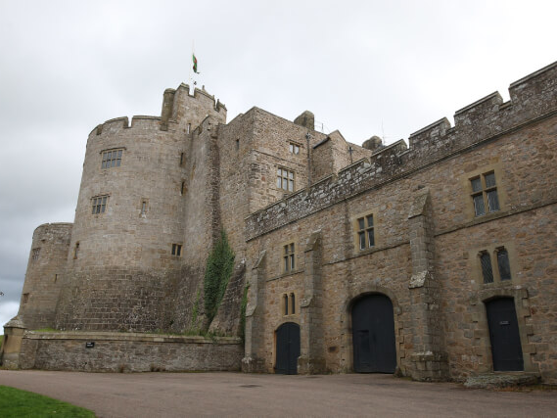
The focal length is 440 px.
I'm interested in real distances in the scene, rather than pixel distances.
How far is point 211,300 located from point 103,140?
50.8 feet

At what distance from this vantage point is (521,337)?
460 inches

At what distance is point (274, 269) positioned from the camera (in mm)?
21675

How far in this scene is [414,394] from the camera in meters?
10.2

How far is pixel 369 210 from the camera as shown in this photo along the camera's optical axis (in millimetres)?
17043

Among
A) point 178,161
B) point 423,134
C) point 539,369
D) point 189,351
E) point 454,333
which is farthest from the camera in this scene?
point 178,161

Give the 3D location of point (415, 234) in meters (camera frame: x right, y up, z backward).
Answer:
(4.50, -0.84, -14.37)

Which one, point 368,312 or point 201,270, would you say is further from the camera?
point 201,270

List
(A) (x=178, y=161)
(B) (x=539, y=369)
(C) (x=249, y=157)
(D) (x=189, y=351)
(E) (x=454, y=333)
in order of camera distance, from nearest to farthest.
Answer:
(B) (x=539, y=369)
(E) (x=454, y=333)
(D) (x=189, y=351)
(C) (x=249, y=157)
(A) (x=178, y=161)

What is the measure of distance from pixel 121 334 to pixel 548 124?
17.9m

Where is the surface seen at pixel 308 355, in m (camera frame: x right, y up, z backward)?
(1.20, -5.80, -17.33)

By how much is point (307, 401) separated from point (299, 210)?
12170 millimetres

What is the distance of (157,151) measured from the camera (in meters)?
32.5

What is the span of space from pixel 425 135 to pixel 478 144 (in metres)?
2.12

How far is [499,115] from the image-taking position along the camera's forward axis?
43.9 feet

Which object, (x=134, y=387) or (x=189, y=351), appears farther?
(x=189, y=351)

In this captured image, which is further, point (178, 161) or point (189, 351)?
point (178, 161)

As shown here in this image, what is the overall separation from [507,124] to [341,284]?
8.36 m

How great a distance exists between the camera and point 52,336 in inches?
742

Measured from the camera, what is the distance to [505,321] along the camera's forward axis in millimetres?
12210

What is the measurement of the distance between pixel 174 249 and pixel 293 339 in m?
14.6

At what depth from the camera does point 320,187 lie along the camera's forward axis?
783 inches

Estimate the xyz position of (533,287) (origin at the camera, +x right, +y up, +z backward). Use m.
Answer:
(6.83, -2.10, -11.71)
